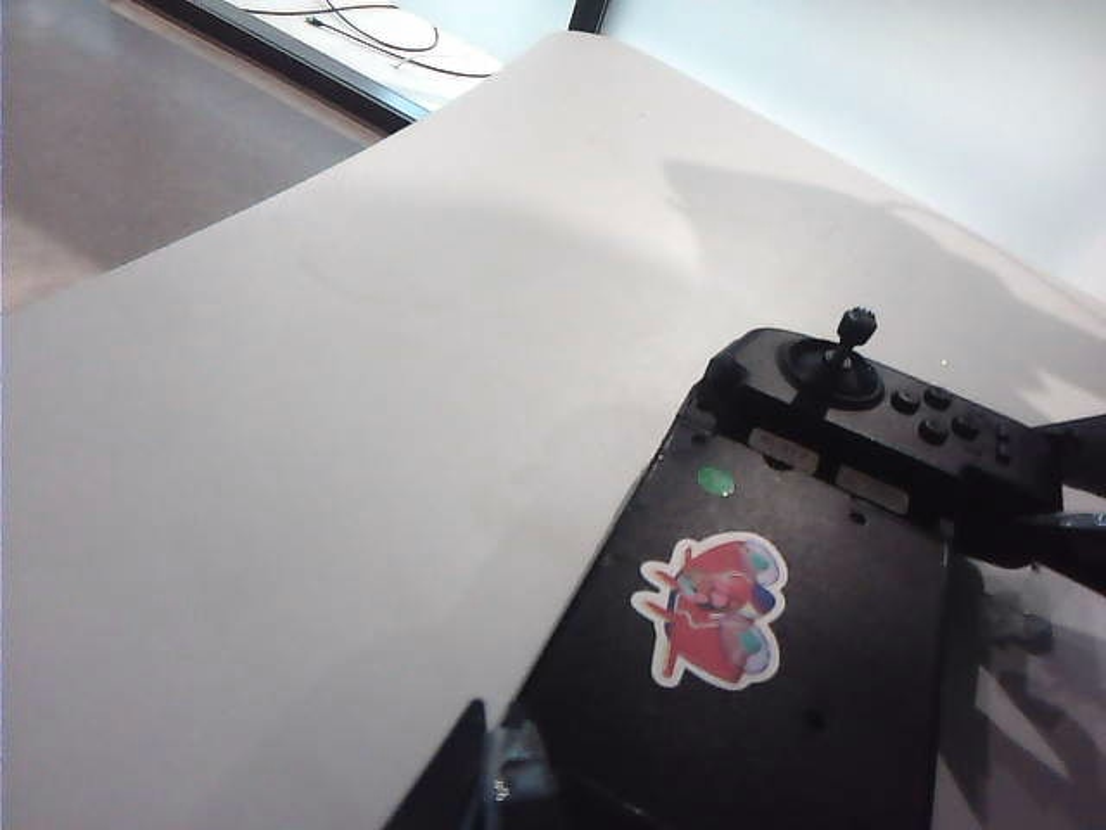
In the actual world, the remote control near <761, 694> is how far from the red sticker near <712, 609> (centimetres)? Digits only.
2.1
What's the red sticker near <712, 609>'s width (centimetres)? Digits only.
3.6
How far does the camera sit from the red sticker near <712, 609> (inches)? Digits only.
7.0
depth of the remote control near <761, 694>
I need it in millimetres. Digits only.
165
